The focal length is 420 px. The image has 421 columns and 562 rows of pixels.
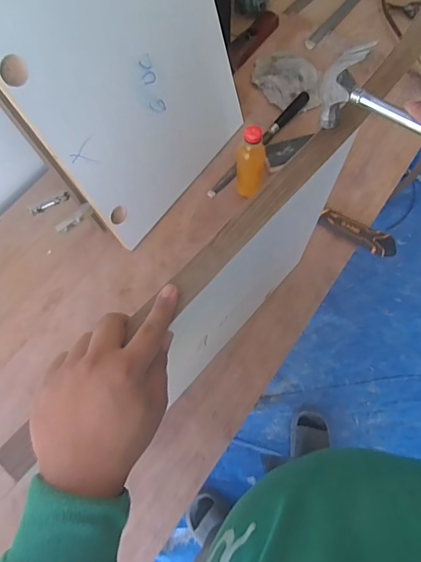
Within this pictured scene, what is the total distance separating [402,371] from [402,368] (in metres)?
0.01

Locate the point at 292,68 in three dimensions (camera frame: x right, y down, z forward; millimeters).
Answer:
(191, -489, 953)

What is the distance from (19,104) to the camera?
557mm

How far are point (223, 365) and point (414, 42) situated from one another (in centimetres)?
55.0

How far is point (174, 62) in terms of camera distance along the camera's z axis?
0.70m

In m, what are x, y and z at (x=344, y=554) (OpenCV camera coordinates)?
(0.080, 0.162, 0.248)

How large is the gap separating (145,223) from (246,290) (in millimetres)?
236

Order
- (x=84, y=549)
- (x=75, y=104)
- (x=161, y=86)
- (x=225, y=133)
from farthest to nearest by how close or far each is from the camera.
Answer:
(x=225, y=133), (x=161, y=86), (x=75, y=104), (x=84, y=549)

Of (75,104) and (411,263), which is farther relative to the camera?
(411,263)

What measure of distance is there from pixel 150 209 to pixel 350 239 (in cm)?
39.4

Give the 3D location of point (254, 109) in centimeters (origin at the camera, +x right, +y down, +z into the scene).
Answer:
(10.0, -38.6, 93.6)

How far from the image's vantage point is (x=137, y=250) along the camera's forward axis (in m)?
0.83

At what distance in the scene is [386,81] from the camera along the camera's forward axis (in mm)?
458

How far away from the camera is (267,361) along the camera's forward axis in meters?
0.75

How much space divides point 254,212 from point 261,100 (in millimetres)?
642

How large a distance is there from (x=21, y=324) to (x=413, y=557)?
732 mm

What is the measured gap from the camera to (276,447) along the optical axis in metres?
1.26

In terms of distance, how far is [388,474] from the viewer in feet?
1.04

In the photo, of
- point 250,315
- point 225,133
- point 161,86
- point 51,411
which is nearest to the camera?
point 51,411

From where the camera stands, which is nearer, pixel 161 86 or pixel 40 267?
pixel 161 86

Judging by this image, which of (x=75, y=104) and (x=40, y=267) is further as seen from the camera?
(x=40, y=267)

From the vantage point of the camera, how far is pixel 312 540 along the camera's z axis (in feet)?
0.88

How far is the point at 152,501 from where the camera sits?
67.9 centimetres
